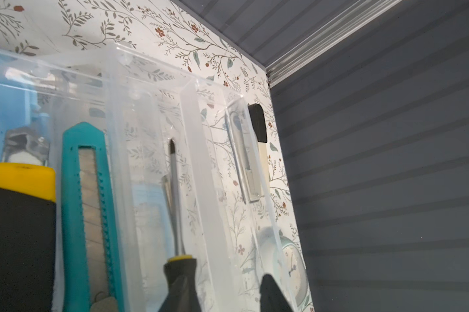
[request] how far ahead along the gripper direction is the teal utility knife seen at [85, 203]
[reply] About 48mm
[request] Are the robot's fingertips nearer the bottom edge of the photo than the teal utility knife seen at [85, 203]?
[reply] Yes
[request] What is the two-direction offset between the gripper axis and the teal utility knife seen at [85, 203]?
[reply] Left: 82mm, then up: 7mm
